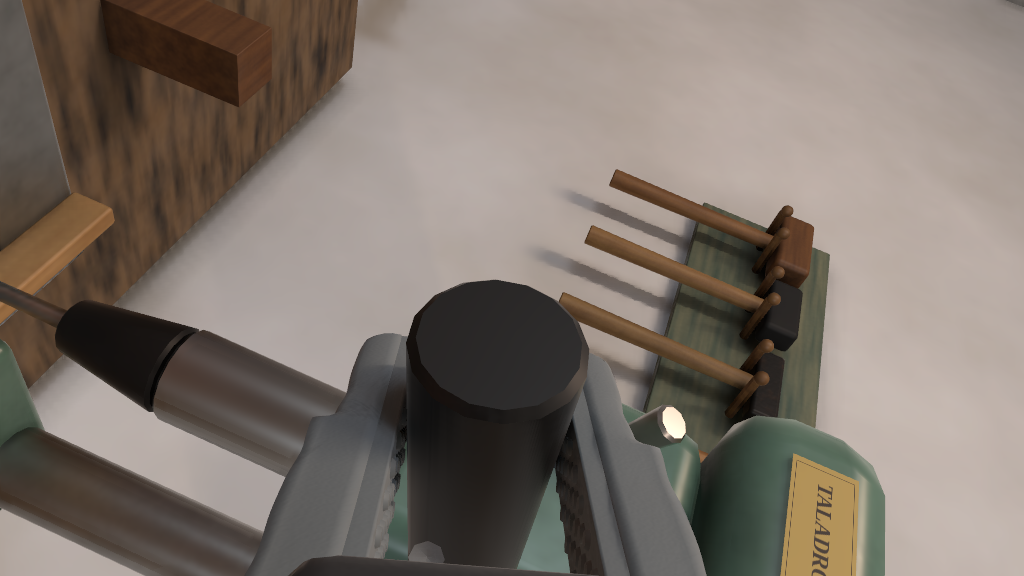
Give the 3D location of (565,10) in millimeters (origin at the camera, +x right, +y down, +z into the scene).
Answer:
(102, -529, 1489)

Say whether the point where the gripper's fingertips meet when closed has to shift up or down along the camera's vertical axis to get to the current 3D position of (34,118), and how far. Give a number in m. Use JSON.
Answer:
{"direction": "up", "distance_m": 0.103}

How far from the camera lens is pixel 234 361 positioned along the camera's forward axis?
306 millimetres

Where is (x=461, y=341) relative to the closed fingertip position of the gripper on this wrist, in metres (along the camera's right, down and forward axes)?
(-0.002, -0.011, -0.043)

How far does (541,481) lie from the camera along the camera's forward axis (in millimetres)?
139

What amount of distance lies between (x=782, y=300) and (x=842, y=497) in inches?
29.01

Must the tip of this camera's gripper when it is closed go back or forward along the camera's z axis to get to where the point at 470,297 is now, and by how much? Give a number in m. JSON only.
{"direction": "back", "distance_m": 0.036}

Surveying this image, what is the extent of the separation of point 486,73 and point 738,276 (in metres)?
0.536

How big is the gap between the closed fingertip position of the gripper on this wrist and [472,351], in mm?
45

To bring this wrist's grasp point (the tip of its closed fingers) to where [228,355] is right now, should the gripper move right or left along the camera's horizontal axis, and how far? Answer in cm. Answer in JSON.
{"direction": "left", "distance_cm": 10.6}

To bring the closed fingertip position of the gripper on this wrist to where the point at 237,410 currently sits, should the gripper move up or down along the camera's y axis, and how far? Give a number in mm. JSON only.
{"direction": "down", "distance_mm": 27}

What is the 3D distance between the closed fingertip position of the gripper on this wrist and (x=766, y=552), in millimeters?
149

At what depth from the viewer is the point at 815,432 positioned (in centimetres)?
30.5

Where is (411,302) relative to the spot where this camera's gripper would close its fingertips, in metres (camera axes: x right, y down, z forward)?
(-0.115, -0.002, 0.772)

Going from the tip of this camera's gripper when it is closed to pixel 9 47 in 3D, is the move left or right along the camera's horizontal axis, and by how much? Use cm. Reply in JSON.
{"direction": "left", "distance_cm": 22.0}

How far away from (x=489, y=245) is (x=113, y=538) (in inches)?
25.82

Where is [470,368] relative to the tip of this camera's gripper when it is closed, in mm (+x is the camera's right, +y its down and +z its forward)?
(-1, -7, -46)

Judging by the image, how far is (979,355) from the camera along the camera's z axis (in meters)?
1.114

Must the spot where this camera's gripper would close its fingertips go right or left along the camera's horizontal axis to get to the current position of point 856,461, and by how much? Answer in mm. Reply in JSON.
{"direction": "right", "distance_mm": 138}

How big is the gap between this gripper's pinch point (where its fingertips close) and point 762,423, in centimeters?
17.5
